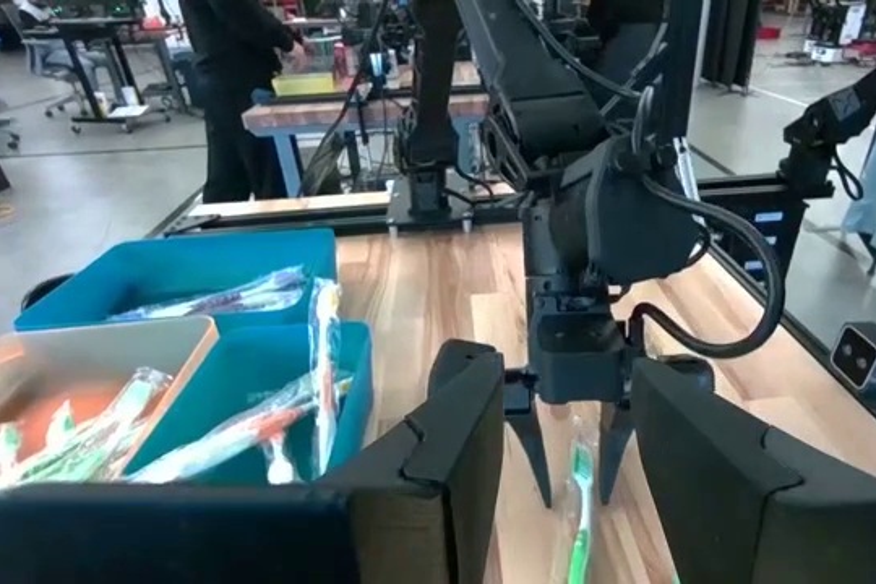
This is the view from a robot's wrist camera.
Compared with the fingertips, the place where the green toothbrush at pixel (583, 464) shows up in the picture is lower.
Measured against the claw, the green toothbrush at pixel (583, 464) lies right.
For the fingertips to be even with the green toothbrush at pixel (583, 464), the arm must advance 22.6 cm.
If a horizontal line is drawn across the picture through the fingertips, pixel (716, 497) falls below it.
